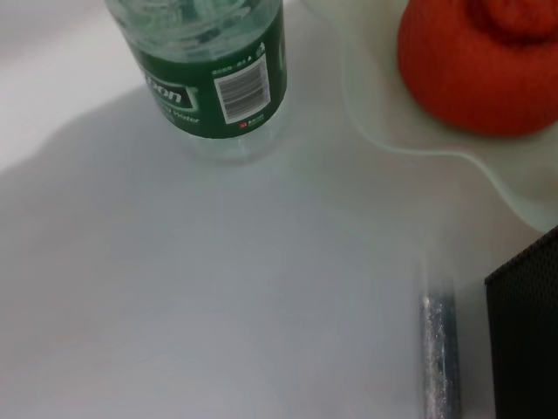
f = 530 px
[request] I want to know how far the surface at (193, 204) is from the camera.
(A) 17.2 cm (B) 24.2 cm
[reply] (B) 24.2 cm
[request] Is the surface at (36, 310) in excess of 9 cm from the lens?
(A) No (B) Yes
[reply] (B) Yes
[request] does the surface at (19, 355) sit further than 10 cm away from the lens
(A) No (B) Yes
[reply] (B) Yes
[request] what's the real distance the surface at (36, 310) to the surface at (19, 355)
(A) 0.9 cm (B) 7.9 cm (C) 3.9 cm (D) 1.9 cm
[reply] (D) 1.9 cm
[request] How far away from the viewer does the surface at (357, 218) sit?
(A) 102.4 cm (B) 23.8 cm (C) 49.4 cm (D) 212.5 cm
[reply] (B) 23.8 cm
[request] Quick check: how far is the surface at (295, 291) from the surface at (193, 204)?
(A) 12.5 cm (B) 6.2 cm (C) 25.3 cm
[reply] (B) 6.2 cm
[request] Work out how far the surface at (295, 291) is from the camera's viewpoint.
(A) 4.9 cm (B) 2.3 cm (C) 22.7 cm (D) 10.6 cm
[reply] (C) 22.7 cm
